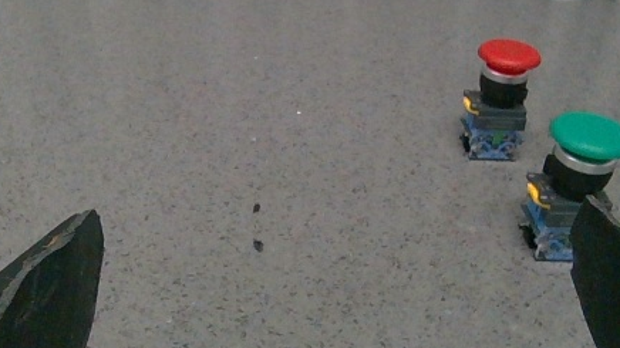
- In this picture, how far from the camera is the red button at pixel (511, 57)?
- 35.4 cm.
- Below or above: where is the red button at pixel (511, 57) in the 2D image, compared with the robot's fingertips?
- Above.
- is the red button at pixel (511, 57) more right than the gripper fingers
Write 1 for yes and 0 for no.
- 1
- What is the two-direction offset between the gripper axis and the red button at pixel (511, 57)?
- Right 13.9 cm, then down 8.2 cm.
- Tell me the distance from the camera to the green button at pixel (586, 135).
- 27.4 cm.
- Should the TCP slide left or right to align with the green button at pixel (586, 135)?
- Right.
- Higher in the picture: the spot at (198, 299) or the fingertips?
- The fingertips.
